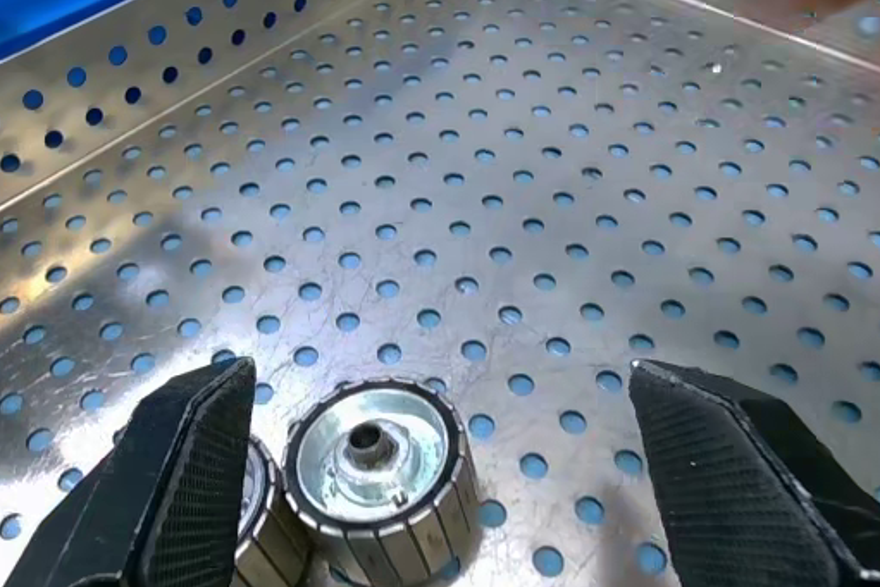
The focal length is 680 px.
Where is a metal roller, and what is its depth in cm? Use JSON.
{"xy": [378, 462], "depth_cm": 12.8}
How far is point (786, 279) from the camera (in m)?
0.183
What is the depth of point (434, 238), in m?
0.200
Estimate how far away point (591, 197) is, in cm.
20.4
